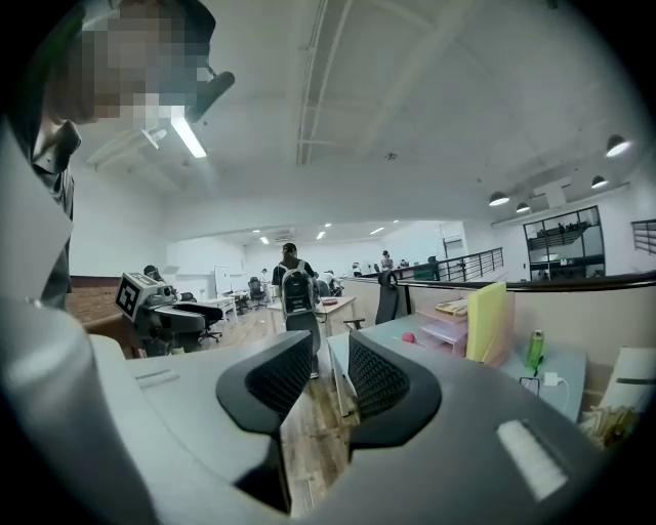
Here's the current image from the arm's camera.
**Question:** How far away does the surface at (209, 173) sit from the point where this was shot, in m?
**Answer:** approx. 2.475m

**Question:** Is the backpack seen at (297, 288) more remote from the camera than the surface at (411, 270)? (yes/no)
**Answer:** no

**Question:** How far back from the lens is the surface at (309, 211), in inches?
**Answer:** approx. 111.9in

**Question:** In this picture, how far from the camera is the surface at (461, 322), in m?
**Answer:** approx. 0.436m

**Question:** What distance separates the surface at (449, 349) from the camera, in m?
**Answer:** approx. 0.506m

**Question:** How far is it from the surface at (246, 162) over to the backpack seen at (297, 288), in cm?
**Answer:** approx. 272.0cm

